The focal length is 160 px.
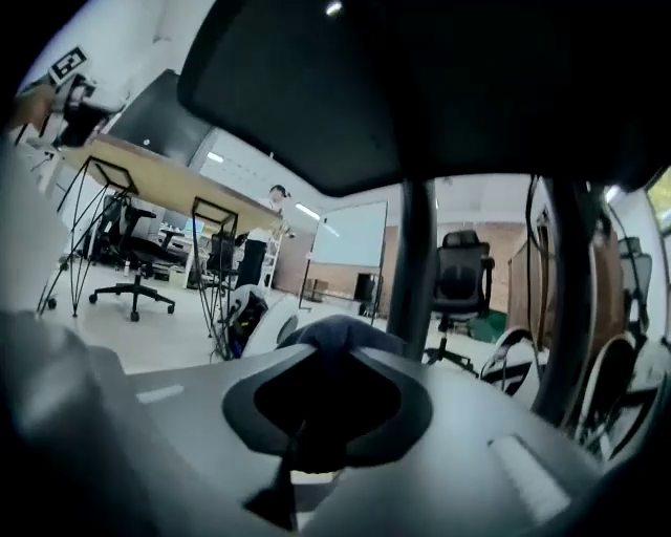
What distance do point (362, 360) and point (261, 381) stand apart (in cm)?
5.3

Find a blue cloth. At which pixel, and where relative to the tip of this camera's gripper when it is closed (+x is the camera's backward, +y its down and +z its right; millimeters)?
(336,334), offset (6, -8, 8)

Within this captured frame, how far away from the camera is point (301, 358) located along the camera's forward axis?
0.08m

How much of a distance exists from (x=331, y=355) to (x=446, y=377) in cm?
6.7

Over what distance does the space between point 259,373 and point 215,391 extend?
0.80 inches

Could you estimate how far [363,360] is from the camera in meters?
0.08

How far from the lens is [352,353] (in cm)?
9.2

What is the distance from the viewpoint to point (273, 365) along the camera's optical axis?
0.217 feet

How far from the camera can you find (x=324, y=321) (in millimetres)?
105

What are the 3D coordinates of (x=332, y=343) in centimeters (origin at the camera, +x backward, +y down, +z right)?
(-9.7, 5.0, -0.1)

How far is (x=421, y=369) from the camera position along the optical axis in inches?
2.49

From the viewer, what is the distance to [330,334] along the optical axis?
100 mm

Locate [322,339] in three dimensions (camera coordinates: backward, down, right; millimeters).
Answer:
(-99, 48, -8)

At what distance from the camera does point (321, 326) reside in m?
0.10
